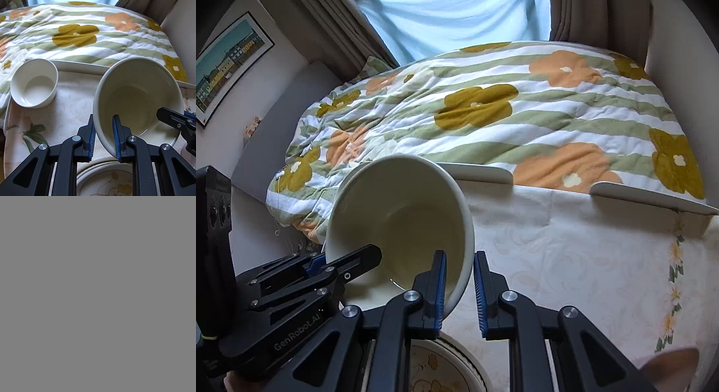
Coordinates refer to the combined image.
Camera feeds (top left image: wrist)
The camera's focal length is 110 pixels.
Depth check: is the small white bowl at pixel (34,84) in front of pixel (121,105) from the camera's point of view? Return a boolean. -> false
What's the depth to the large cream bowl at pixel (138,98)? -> 16.6 cm
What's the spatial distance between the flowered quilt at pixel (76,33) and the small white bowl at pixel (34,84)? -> 55.5 cm
